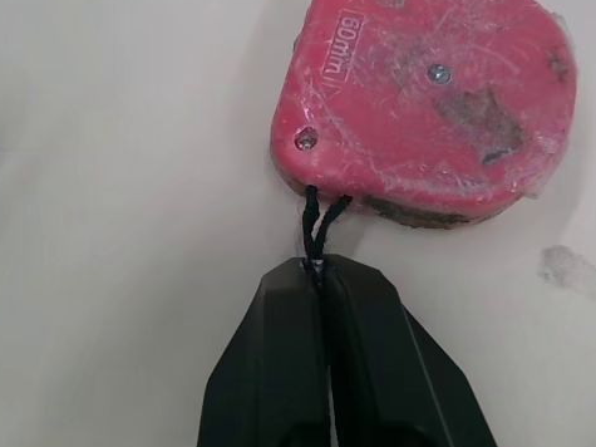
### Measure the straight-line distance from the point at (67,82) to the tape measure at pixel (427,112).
9.4 centimetres

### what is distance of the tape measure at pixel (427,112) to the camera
10.4 centimetres

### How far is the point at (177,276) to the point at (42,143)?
5.1 centimetres

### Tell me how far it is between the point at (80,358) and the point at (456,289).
8.4 centimetres

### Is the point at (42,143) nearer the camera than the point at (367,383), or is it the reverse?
The point at (367,383)

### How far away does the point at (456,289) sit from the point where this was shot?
11.2 centimetres

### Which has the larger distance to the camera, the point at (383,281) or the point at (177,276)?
The point at (177,276)

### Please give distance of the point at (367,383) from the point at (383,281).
2.2 centimetres

